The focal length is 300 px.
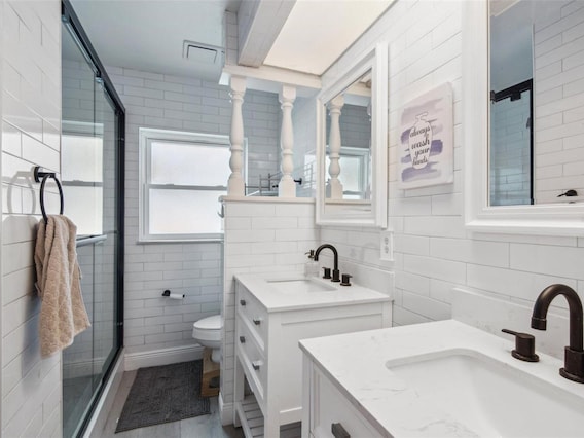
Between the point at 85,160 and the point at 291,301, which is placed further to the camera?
the point at 85,160

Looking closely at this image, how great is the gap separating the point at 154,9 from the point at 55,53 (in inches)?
39.8

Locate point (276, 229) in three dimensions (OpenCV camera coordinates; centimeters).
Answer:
(-10, 7, 194)

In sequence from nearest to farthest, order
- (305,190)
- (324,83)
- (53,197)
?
(53,197), (324,83), (305,190)

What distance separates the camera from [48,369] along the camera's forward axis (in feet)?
3.60

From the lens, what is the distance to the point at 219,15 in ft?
6.43

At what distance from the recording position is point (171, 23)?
204 cm

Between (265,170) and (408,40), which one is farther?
(265,170)

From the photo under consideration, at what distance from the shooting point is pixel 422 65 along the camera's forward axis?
124 centimetres

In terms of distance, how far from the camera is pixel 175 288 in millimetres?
2706

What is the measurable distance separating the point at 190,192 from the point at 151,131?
633 mm

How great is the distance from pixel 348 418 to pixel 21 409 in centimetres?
98

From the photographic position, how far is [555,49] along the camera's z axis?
2.62 feet

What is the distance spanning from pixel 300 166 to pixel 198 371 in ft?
6.28

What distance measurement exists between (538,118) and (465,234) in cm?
40

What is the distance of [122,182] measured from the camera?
2581 millimetres

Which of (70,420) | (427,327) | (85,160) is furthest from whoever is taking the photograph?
(85,160)

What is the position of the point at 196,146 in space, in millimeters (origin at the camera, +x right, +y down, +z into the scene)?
(-907, -690, 2885)

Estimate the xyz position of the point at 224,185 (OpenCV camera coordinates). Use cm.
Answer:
(-66, -33, 296)

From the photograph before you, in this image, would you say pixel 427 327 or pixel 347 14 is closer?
pixel 427 327

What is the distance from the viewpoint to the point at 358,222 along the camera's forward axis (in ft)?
5.27

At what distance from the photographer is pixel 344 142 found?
1.80m

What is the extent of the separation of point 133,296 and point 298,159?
185cm
